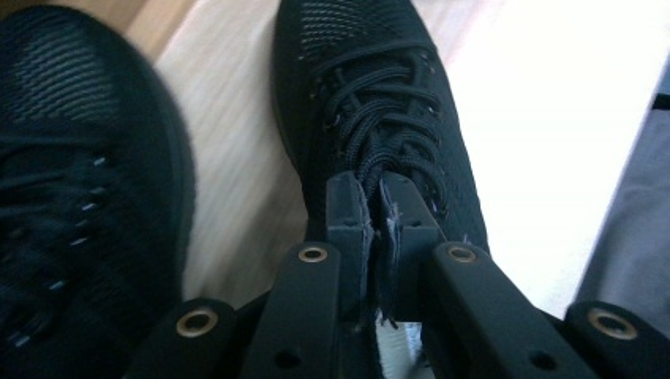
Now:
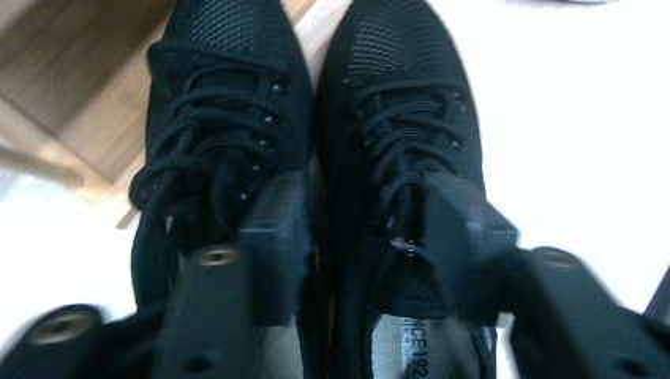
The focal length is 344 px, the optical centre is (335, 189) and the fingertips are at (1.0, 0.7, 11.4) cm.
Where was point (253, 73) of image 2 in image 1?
[69, 146]
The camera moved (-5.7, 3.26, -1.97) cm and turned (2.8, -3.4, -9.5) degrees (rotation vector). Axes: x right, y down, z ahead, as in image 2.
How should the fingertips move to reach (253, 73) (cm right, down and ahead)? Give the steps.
In image 1: (69, 146)
Lens distortion: small
Without the rotation = (69, 146) rotated by (-2.8, 3.4, 9.5) degrees = (111, 125)
Disparity in x = 111 - 253 = -142 px
Pixels from centre = 111 - 335 = -224 px
Depth = (focal length · move right - pixels from centre · move ahead) / disparity = (344 · (-5.7) - (-224) · (-1.97)) / (-142) = (-1960.8 - 441.28) / (-142) = -2402.08 / (-142) = 16.9 cm
Right of the camera = (x - centre x) · depth / focal length = (253 - 335) · 16.9 / 344 = -4.0 cm
Down from the camera = (y - centre y) · depth / focal length = (73 - 189) · 16.9 / 344 = -5.7 cm
From the fingertips = (right, down, depth) - fingertips = (-4.0, -5.7, 16.9) - (1.0, 0.7, 11.4) = (-5.0, -6.4, 5.5) cm
Between the fingers? no
